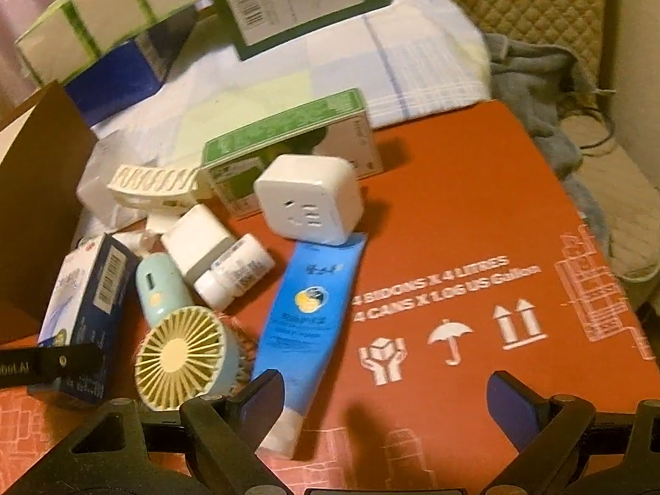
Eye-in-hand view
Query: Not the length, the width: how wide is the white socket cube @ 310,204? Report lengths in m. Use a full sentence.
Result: Measured across, the white socket cube @ 310,204 comes to 0.068 m.
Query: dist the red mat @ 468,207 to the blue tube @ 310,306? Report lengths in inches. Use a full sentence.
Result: The blue tube @ 310,306 lies at a distance from the red mat @ 468,207 of about 4.6 in.
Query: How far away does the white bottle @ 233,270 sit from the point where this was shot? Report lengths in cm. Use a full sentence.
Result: From the viewpoint of this photo, the white bottle @ 233,270 is 23.3 cm away.
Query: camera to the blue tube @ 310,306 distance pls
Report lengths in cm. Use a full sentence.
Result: The distance from the camera to the blue tube @ 310,306 is 22.9 cm.
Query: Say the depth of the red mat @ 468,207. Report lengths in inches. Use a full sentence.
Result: The red mat @ 468,207 lies at roughly 10.1 in from the camera.
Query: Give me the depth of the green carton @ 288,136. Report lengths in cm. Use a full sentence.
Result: From the lens, the green carton @ 288,136 is about 24.4 cm away.
